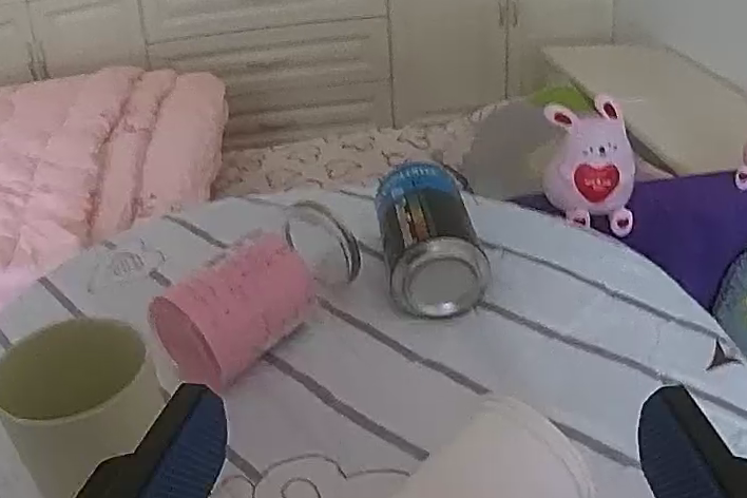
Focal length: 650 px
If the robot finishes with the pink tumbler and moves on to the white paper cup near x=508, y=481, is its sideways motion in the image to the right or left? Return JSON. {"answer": "right"}
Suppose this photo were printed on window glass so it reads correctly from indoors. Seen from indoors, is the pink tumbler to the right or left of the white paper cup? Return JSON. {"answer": "left"}
